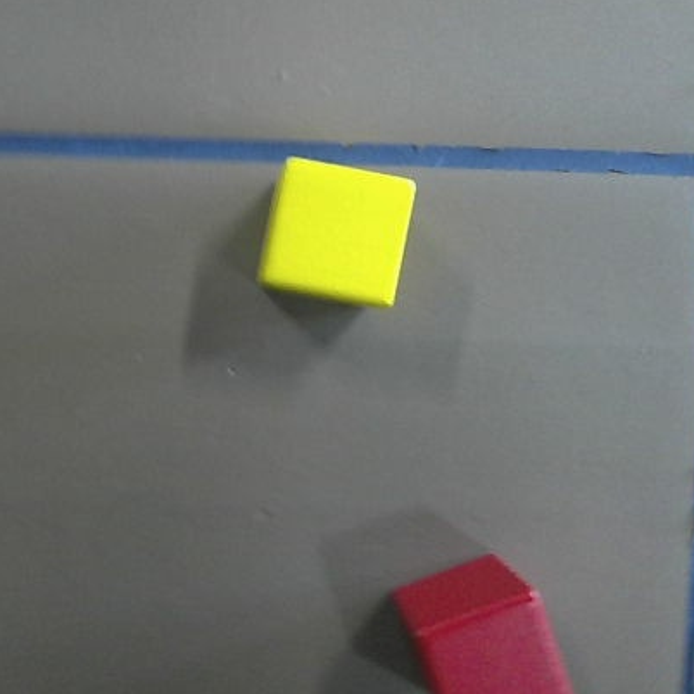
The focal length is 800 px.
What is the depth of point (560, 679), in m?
0.30
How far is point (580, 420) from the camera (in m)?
0.35
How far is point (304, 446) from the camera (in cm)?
34.8
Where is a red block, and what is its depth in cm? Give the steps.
Position in the image: (477, 622)
Edges: (425, 670), (548, 624)
Span in the image = √((548 − 425)² + (670 − 624)²) = 131 px
Real span ≈ 4.9 cm
Distance from the camera = focal length × real span ÷ span in the image = 800 × 4.9 ÷ 131 = 29.9 cm
